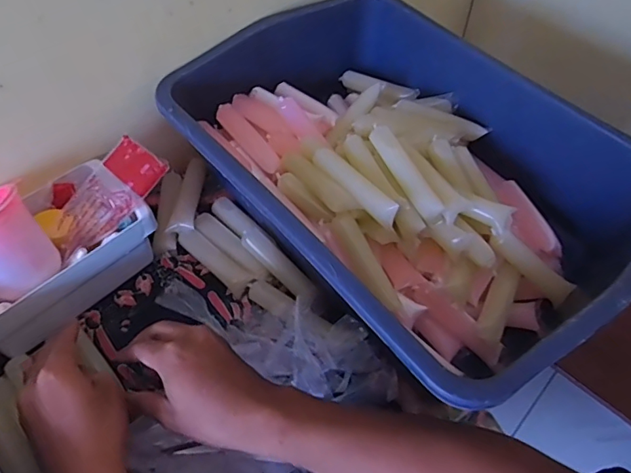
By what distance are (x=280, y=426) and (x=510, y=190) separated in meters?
0.402

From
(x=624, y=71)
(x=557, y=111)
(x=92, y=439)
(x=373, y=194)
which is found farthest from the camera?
(x=624, y=71)

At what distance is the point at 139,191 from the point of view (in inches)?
20.16

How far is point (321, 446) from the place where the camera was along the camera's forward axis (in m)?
0.389

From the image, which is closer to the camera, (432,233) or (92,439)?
(92,439)

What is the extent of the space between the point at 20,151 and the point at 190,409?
30.9 centimetres

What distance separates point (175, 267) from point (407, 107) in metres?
0.344

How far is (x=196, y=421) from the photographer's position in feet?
1.294

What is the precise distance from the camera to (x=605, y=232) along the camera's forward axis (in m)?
0.565

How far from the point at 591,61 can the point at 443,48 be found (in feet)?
1.776

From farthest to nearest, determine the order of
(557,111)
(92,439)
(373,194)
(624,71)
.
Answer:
(624,71), (557,111), (373,194), (92,439)

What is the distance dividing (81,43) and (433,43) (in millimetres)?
415

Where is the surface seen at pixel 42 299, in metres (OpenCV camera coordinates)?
(-0.261, 0.059, 0.481)

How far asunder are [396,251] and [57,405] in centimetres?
33.6

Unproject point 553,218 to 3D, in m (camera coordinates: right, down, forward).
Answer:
(0.289, -0.022, 0.602)

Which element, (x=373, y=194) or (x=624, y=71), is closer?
(x=373, y=194)

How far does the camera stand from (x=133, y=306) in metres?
0.554

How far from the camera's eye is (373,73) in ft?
2.318

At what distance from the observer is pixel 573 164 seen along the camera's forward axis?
22.22 inches

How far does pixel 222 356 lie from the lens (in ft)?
1.356

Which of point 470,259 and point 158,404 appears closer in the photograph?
point 158,404

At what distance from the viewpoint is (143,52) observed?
1.738 feet

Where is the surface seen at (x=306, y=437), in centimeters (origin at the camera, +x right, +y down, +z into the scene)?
(-0.6, 15.3, 38.8)
